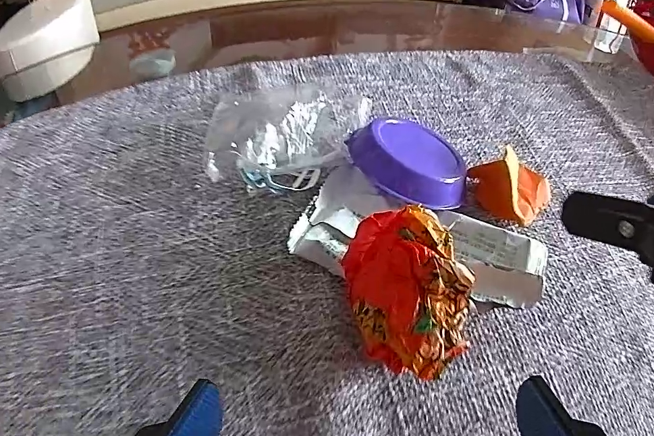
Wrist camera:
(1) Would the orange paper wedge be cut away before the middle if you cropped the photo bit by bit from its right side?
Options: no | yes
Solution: yes
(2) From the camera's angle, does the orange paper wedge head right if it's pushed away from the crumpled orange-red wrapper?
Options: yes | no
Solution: yes
